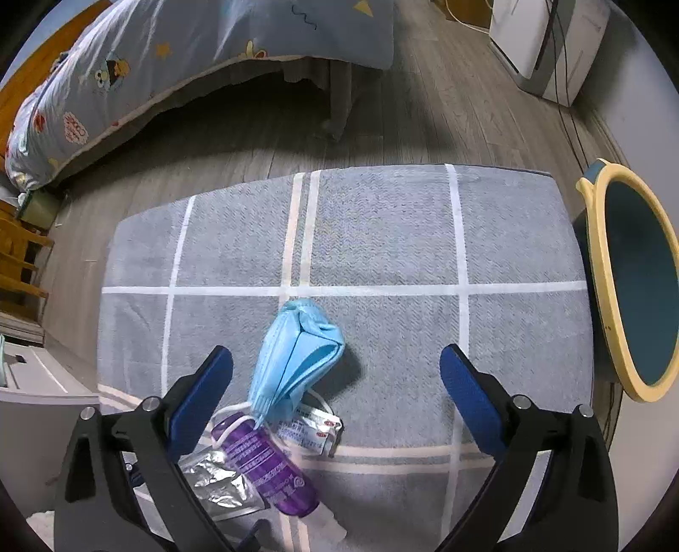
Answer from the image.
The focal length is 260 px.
If I'm looking through this camera, how far away is the spot at pixel <296, 59>?
[A] 0.164 meters [B] 0.358 meters
Answer: B
How far from the camera would you say the spot at pixel <169, 116> is?
[A] 0.677 meters [B] 0.346 meters [C] 1.323 meters [D] 2.588 meters
Answer: A
Find the distance between the spot at pixel <183, 259> and the camera.
[A] 0.140 meters [B] 0.337 meters [C] 0.523 meters [D] 0.217 meters
Answer: D
Find the distance between the spot at pixel <226, 201> and the camera.
[A] 0.605 meters [B] 0.994 meters [C] 0.223 meters [D] 0.368 meters
Answer: C
Depth reading at the spot at pixel <406, 408>?
[A] 0.323 meters [B] 0.159 meters
Answer: B
Depth estimate for the spot at pixel <306, 395>, please.
[A] 0.358 meters [B] 0.752 meters [C] 0.081 meters [D] 0.170 meters
Answer: D
Would you say the spot at pixel <444, 449> sits under 0.06 meters away from the camera?
[A] Yes [B] No
Answer: B
